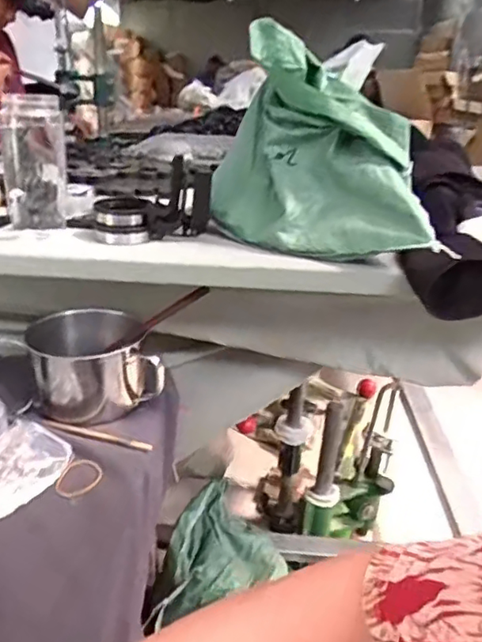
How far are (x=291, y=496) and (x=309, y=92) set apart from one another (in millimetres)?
892

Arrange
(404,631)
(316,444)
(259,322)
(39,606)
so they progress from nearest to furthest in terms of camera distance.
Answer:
(404,631), (39,606), (259,322), (316,444)

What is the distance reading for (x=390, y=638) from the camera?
0.300 meters

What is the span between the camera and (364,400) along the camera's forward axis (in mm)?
1031

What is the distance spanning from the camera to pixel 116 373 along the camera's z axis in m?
0.645

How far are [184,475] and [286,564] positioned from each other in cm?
44.1

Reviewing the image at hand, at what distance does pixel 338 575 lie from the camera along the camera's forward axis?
0.330m

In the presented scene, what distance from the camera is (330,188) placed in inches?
24.06

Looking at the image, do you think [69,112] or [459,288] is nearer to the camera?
[459,288]

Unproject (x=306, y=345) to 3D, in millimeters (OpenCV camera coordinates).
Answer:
(85, 32, 751)

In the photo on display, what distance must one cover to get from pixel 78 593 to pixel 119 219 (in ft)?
1.249

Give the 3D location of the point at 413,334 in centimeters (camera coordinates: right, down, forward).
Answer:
(21.4, 1.6, 71.9)

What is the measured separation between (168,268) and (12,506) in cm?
27.1

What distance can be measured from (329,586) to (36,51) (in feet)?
4.875

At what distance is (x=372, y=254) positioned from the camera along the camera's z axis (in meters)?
0.582

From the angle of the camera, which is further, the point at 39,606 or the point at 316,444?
the point at 316,444

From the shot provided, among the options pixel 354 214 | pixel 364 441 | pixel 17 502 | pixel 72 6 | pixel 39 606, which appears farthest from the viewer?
pixel 72 6

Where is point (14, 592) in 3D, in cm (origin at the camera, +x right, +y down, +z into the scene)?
(-17.2, 20.7, 43.5)

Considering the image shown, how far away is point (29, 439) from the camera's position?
0.570 metres

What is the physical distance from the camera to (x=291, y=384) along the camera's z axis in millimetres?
855

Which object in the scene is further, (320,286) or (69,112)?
(69,112)

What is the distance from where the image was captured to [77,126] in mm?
1537

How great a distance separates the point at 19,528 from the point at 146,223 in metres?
0.348
